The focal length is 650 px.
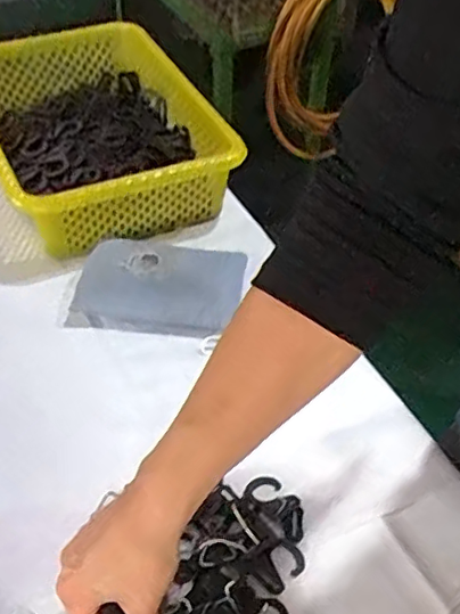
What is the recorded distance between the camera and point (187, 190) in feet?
2.456

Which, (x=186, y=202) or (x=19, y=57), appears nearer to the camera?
(x=186, y=202)

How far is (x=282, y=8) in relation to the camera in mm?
1475

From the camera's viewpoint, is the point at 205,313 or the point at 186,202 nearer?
the point at 205,313

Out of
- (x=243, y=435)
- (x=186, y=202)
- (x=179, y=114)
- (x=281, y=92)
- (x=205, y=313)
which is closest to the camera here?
(x=243, y=435)

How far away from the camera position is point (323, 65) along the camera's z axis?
1.643 m

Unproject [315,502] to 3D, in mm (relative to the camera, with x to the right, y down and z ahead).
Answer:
(73, 167, 524)

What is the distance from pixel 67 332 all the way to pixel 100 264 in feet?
0.266

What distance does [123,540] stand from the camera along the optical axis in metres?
0.342

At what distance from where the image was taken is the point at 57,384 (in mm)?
618

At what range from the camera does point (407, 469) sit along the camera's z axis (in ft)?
1.800

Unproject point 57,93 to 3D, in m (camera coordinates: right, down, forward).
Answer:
(-0.228, -0.270, 0.945)

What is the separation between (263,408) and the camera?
0.351 meters

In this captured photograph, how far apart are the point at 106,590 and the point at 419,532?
0.912 ft

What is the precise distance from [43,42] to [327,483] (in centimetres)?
70.0

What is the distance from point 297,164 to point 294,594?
1306mm

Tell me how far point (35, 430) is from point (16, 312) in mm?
151

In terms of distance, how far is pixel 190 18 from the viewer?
6.763ft

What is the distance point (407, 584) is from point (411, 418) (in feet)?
0.536

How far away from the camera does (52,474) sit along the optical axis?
1.796 feet

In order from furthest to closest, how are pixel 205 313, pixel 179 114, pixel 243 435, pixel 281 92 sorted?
pixel 281 92
pixel 179 114
pixel 205 313
pixel 243 435

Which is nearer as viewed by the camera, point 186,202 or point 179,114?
point 186,202

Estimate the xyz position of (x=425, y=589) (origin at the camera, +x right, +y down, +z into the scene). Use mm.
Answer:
(153, 219, 467)
